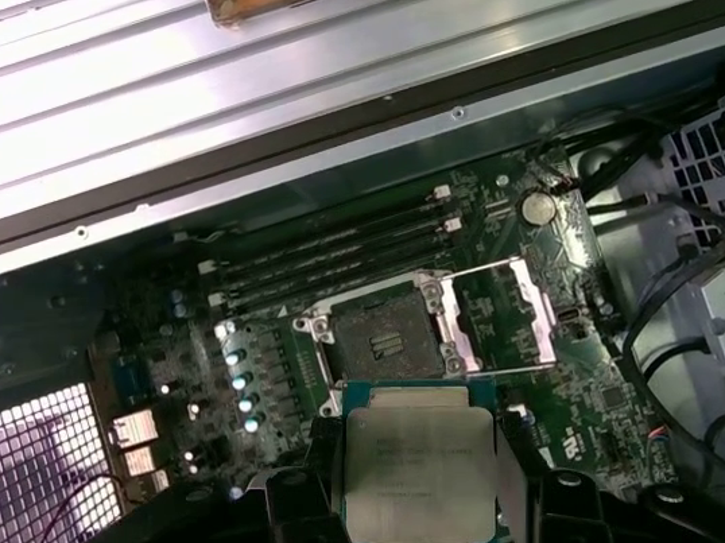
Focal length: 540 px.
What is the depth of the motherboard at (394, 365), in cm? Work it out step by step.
Physical size ≈ 30.2 cm
Endpoints: (115, 433), (618, 312)
Size in pixels = sqrt((618 - 115)^2 + (433 - 312)^2) = 517 px
Distance = focal length * physical size / size in pixels = 540 * 30.2 / 517 = 31.5 cm
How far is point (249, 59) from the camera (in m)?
0.361
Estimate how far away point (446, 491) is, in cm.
15.1
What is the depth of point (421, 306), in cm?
32.5
